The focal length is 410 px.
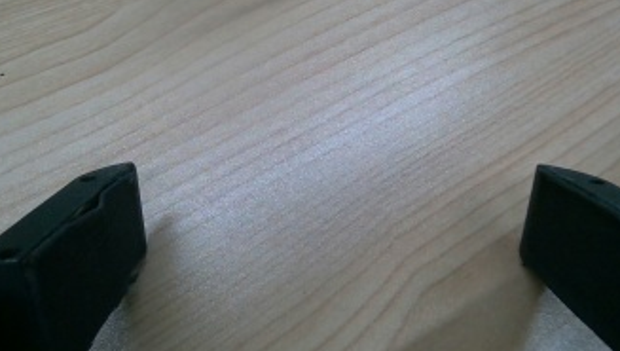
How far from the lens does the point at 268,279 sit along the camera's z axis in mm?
95

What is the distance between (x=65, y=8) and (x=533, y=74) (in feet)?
0.49

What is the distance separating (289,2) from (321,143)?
0.175ft

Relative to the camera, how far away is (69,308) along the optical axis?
6.3 cm

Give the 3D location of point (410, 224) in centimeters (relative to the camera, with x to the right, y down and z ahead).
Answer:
(2.4, 1.2, 10.3)

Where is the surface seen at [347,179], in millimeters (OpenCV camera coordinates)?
(10, 1, 107)

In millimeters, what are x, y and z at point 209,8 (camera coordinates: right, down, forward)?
(-33, -54, 130)

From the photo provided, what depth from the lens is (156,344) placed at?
0.291 feet

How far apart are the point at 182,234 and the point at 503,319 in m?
0.08

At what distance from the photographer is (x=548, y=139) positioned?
4.50 inches

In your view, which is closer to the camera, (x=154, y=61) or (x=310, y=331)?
(x=310, y=331)

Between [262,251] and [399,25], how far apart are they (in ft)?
0.27

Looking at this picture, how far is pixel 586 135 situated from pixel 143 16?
0.14 m

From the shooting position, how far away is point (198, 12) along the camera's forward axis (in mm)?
129

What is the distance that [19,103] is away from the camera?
112 mm

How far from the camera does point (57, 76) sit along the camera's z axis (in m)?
0.12

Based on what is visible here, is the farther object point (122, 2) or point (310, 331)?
point (122, 2)

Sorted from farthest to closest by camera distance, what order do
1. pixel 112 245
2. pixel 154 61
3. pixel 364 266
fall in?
pixel 154 61 > pixel 364 266 > pixel 112 245

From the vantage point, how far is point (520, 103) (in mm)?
119

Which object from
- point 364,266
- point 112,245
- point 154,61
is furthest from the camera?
point 154,61

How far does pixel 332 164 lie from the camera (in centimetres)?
10.9

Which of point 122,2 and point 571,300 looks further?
point 122,2

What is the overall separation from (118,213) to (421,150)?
0.249ft
